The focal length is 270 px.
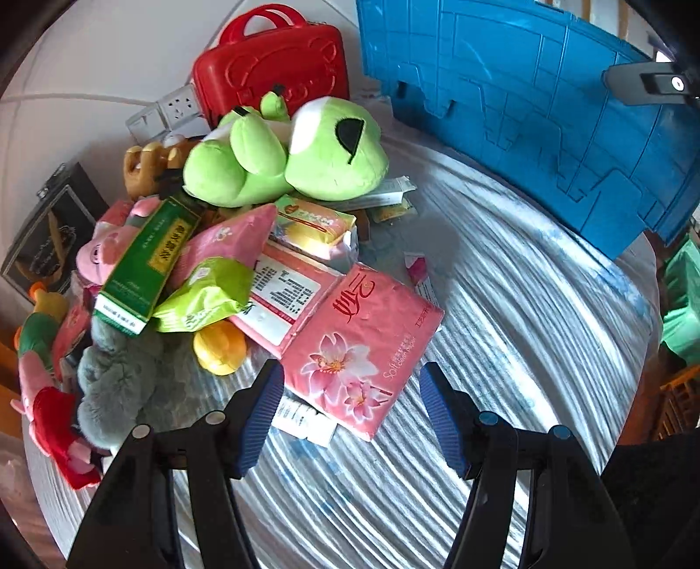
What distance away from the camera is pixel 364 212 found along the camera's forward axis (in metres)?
0.297

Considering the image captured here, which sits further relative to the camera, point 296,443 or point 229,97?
point 229,97

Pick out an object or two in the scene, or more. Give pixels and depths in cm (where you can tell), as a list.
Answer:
- blue bin (525,110): 20.9 cm
- green frog plush (298,158): 20.9 cm
- green box (149,263): 20.3 cm
- pink tissue pack (359,350): 19.0 cm
- grey plush (118,381)

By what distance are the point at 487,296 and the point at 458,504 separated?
0.678 feet

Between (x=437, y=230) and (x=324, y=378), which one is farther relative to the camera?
(x=437, y=230)

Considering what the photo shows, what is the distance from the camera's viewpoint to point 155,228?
22.3 centimetres

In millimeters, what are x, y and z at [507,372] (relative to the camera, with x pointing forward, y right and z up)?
(217, 151, -75)

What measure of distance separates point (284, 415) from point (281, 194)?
20.9 centimetres

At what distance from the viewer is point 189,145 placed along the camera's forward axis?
0.329 meters

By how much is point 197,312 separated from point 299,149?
0.510ft

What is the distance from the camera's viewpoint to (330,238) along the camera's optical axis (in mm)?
223

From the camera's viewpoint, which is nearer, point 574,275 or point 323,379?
point 323,379

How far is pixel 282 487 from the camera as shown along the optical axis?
18.2 centimetres

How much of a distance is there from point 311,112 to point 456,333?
0.800ft

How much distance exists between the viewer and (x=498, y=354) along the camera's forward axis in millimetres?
226

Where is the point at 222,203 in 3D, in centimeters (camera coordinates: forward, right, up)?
(23.9, -12.5, 9.0)

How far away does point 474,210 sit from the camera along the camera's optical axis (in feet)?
1.058

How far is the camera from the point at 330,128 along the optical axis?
196 millimetres
